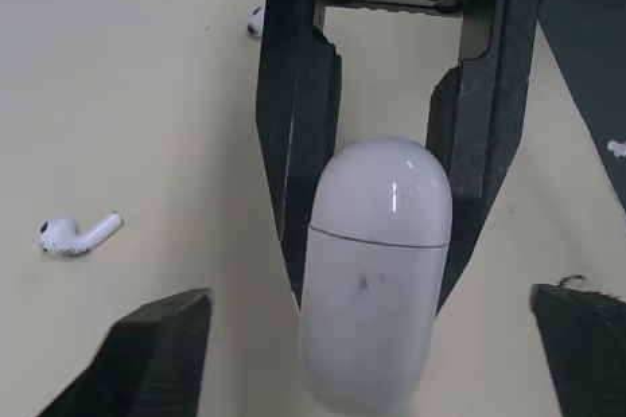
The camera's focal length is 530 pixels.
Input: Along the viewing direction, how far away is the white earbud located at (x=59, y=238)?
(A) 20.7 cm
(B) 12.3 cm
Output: A
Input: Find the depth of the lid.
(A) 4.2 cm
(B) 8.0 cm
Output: B
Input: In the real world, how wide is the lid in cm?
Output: 2.2 cm
